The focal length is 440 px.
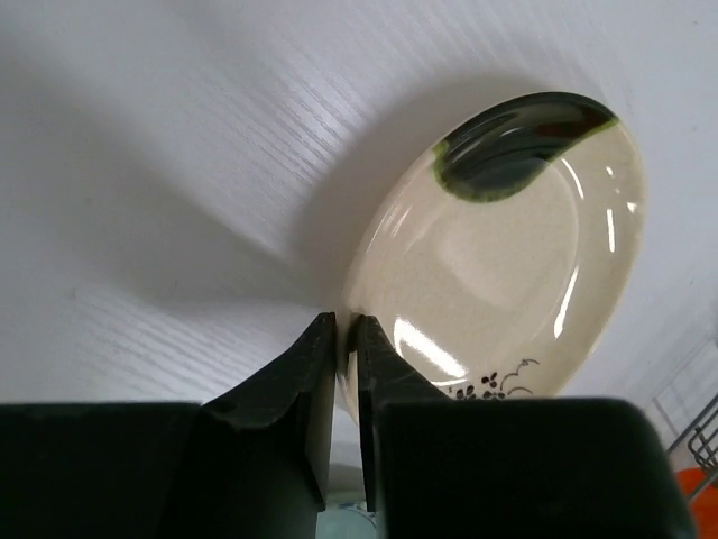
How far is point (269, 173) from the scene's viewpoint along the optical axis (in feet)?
0.42

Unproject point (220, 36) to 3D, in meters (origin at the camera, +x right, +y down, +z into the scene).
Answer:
(-0.036, -0.060, 0.110)

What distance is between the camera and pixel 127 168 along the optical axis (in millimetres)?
113

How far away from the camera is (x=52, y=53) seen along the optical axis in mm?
98

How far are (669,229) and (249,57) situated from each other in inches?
8.86

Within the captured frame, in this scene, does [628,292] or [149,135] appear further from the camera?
[628,292]

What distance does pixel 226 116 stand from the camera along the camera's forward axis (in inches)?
4.64

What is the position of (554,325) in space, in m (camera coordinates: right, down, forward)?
(0.092, 0.024, 0.209)

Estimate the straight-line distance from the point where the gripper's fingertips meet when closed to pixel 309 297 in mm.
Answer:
15

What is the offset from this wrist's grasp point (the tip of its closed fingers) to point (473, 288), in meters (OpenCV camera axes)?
(0.051, -0.011, 0.027)

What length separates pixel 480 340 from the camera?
19.2cm

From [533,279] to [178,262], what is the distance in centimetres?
14.2

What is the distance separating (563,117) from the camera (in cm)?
15.3

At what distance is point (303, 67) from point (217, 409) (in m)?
0.09

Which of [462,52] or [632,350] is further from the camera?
[632,350]

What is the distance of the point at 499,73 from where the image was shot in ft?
0.48

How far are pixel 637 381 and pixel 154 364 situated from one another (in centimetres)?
29.1

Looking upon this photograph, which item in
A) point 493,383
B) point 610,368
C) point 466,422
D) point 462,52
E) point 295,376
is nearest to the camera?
point 466,422

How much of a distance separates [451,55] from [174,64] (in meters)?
0.08

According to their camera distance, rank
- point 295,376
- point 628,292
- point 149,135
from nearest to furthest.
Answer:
point 295,376, point 149,135, point 628,292

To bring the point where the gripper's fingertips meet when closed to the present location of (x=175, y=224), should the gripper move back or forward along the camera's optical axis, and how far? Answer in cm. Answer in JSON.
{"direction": "back", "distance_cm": 2.6}

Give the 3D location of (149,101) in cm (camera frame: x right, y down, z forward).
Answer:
(-5.3, -4.4, 10.9)

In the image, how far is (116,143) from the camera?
0.11 metres

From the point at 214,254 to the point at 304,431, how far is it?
3.17 inches

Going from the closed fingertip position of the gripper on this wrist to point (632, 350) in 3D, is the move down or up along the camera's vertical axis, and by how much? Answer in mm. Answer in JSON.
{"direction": "down", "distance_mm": 30}

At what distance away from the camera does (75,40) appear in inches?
3.87

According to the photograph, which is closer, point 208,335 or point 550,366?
point 208,335
